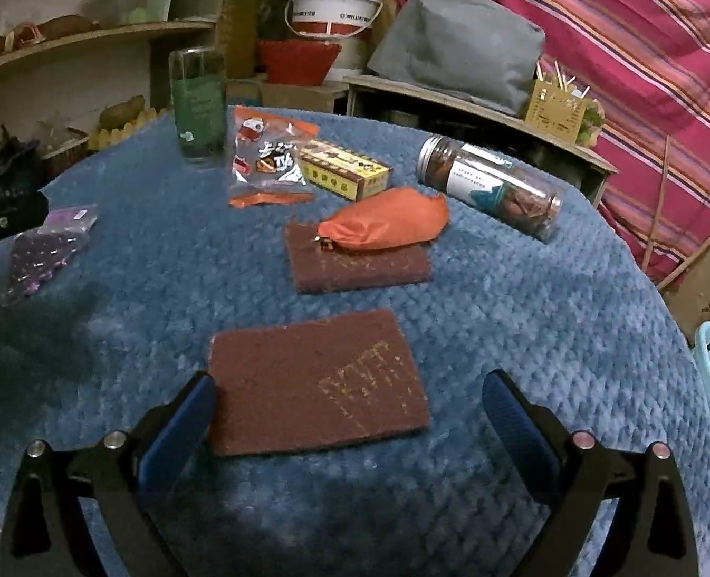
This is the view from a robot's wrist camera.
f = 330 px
Operator: How far do you reckon the orange snack bag near (x=268, y=152) is from the yellow box near (x=346, y=171)? Round it. Tell me briefly.
Robot: Roughly 7 cm.
Operator: At what distance from the camera does the yellow box near (x=346, y=171) appear? Round it. Tell me briefly.
Robot: Estimated at 27 cm.
Operator: Roughly how far is pixel (x=497, y=104) from pixel (x=567, y=494) in the actual scene? Round it. Tell me briefly.
Robot: ~91 cm
Operator: What's the camera's distance to pixel (x=102, y=276)? Round it. Tell me briefly.
Robot: Around 16 cm.
Operator: Seen from the camera, which is farther off, pixel (x=468, y=383) or pixel (x=567, y=494)? Answer in a sentence.
Robot: I think pixel (x=468, y=383).
Operator: Tell me the distance from the viewpoint to the orange snack bag near (x=268, y=152). Round it. Answer in a sentence.
Robot: I'd say 26 cm.
Operator: How far are pixel (x=293, y=480) and pixel (x=117, y=337) from each other? Round it. Tell me briefly.
Robot: About 11 cm, straight-line.
Operator: What is the distance between pixel (x=102, y=276) and pixel (x=586, y=346), measured point to point? Round it. Answer in a sentence.
Robot: It comes to 31 cm.
